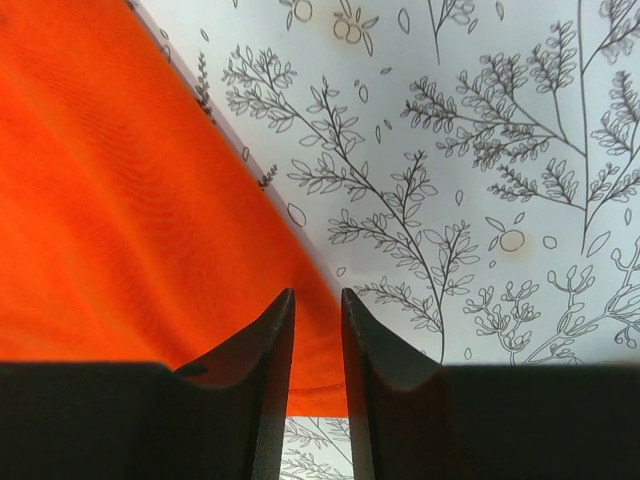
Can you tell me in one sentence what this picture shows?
A dark two-fingered gripper is positioned over a bright orange-red cloth lying on a white surface with a printed pattern of leafy branches.
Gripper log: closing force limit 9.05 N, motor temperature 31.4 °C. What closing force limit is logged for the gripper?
The gripper's logged closing force limit is 9.05 N.
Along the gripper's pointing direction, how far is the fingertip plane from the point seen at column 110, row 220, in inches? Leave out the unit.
1.0
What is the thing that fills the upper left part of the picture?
It is a piece of bright orange-red fabric.
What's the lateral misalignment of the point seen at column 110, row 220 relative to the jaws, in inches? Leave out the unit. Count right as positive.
-3.3
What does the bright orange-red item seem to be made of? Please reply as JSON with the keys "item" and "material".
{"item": "orange-red cloth", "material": "fabric"}
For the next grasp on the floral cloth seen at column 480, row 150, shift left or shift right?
right
